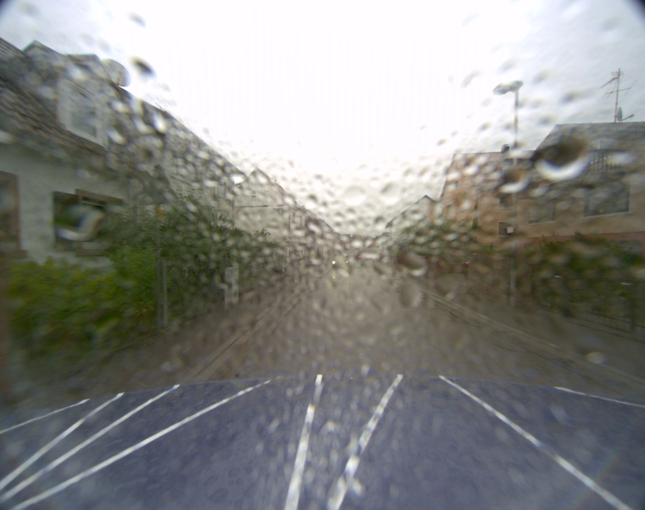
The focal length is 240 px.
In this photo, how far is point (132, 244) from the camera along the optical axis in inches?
205

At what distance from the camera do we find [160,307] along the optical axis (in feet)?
14.5

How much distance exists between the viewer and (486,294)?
8221 millimetres

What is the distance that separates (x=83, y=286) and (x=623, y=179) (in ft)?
63.6

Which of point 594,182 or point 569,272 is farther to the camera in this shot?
point 594,182

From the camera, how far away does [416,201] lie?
137 feet

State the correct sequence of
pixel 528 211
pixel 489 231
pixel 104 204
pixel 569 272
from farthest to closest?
pixel 489 231 > pixel 528 211 > pixel 569 272 > pixel 104 204

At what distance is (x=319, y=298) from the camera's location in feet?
29.5

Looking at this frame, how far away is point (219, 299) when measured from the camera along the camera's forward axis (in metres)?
6.80

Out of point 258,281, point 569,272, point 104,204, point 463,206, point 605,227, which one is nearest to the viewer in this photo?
point 104,204

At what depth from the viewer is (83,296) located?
362 centimetres

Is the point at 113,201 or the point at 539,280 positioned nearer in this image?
the point at 113,201

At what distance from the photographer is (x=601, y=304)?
6.78 metres

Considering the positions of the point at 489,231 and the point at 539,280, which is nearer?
the point at 539,280

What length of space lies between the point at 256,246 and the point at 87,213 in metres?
6.01

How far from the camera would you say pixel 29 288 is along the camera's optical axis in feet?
10.8

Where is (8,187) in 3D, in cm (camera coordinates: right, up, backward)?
(-566, 122, -423)

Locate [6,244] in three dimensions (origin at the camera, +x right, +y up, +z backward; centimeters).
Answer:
(-568, 19, -422)

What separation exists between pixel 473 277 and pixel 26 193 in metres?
12.4

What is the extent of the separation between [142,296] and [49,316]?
1.17m

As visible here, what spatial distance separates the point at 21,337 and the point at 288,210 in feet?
73.2

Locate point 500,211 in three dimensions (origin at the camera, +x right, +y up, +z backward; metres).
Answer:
(17.18, 4.22, -23.31)

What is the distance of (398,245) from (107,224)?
2897 cm
